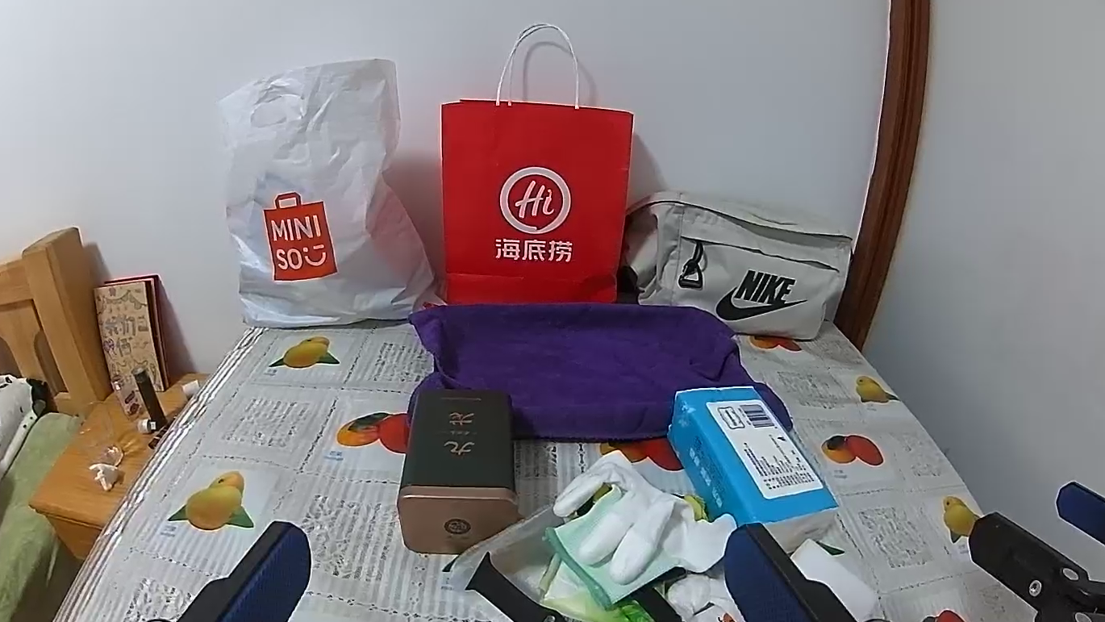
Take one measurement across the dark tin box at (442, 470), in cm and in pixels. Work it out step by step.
Real size: about 7.7 cm
Edges: (403, 467), (514, 477)
Size in pixels = sqrt((514 - 403)^2 + (477 - 467)^2) = 111 px
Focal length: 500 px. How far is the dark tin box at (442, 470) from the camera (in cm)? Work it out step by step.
Depth = focal length * real size / size in pixels = 500 * 7.7 / 111 = 34.7 cm
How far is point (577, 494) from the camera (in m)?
0.327
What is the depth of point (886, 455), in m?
0.445
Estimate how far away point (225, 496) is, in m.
0.364
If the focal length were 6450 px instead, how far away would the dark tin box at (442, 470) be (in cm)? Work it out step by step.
Depth = focal length * real size / size in pixels = 6450 * 7.7 / 111 = 447.4 cm
